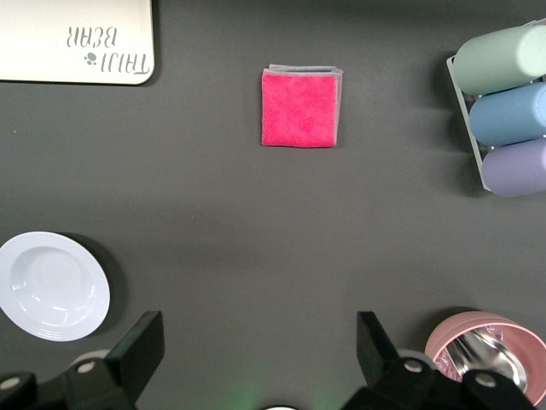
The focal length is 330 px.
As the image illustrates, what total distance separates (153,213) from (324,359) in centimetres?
42.3

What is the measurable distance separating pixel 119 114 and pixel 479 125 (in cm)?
55.2

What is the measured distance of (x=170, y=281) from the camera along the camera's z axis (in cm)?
61.7

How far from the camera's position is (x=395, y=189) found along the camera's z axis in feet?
1.81

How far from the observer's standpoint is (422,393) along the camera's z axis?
9.4 centimetres

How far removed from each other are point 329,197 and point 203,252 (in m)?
0.25

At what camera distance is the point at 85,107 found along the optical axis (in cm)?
54.8

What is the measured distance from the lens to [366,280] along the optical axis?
1.948ft

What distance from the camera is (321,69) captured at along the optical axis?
0.51 m

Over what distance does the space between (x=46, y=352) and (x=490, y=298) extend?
0.87m

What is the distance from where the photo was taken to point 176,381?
66.9 centimetres

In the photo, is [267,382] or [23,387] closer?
[23,387]

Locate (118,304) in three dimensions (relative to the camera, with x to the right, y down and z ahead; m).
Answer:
(-0.306, 0.191, 0.636)

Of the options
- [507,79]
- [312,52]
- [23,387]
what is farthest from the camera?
[312,52]

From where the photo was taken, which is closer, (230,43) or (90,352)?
(230,43)

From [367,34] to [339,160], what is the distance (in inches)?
7.62

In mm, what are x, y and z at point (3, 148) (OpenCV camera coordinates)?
(-478, -101, 574)

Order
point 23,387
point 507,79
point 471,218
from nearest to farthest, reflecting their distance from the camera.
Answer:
point 23,387, point 507,79, point 471,218

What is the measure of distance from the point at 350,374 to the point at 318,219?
32.2 centimetres

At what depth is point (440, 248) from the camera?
572 mm

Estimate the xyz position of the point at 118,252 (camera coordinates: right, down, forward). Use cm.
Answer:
(-29.3, 8.6, 60.9)

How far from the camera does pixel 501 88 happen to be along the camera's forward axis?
416mm

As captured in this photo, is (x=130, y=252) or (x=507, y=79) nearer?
(x=507, y=79)
